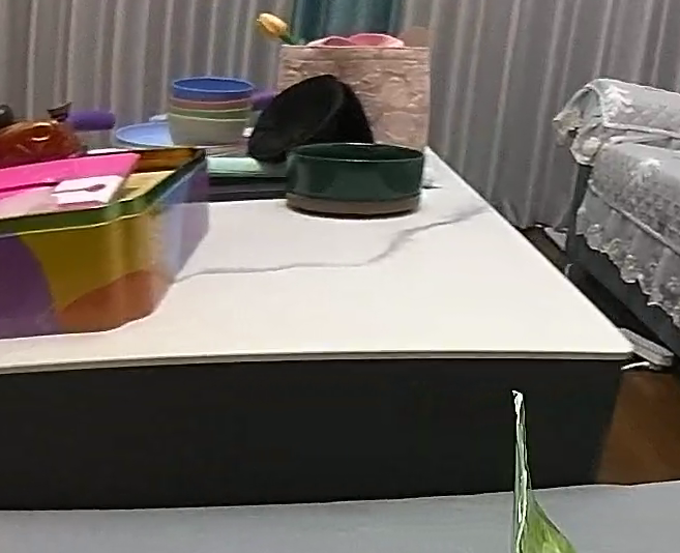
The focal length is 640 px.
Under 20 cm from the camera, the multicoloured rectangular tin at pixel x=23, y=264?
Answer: no
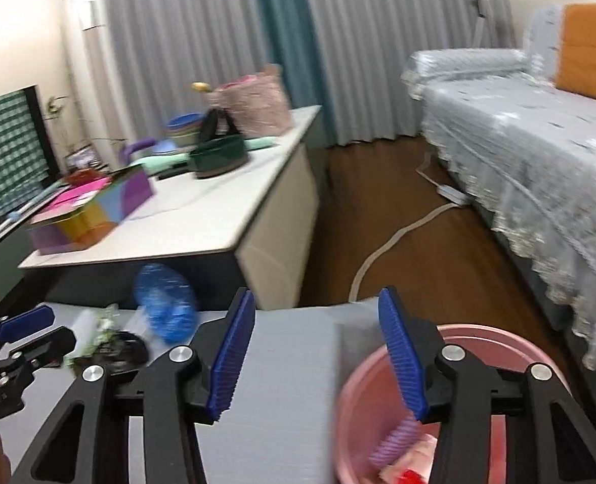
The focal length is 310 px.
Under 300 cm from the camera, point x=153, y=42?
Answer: yes
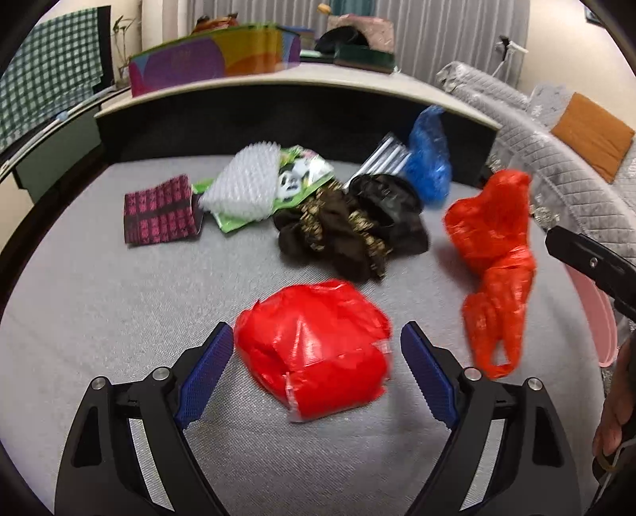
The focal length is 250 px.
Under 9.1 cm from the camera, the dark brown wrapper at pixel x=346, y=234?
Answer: no
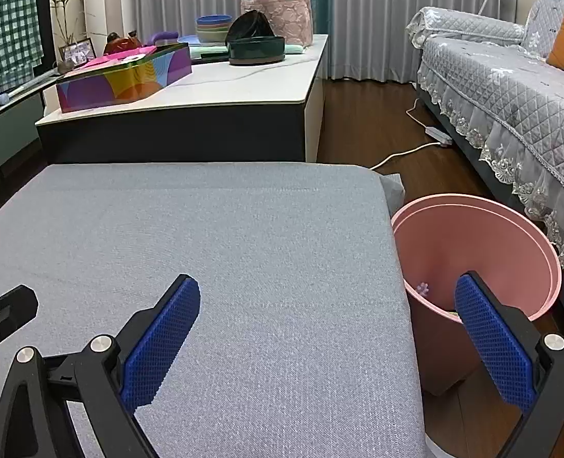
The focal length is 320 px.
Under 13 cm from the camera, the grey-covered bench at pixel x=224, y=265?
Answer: no
